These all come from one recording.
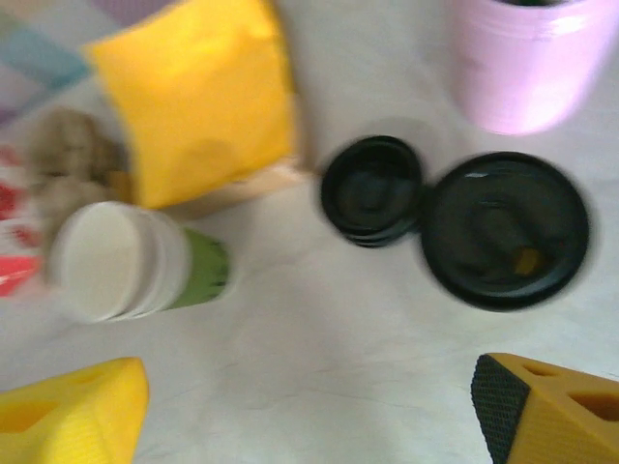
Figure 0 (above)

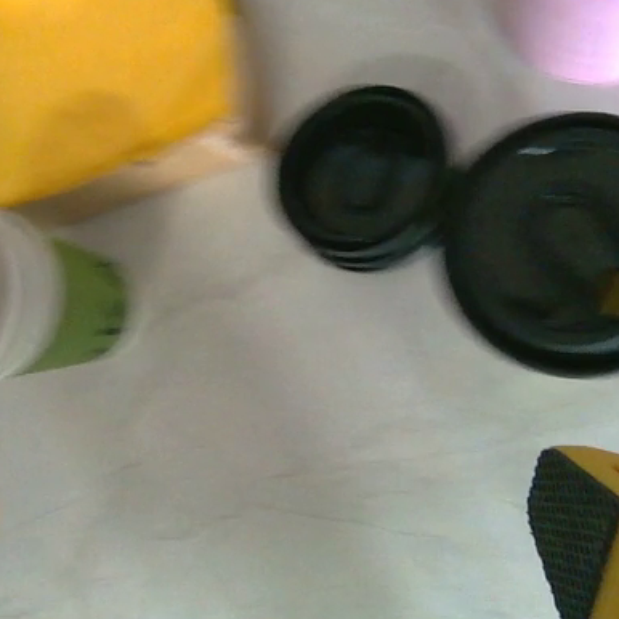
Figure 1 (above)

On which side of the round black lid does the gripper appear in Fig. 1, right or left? Left.
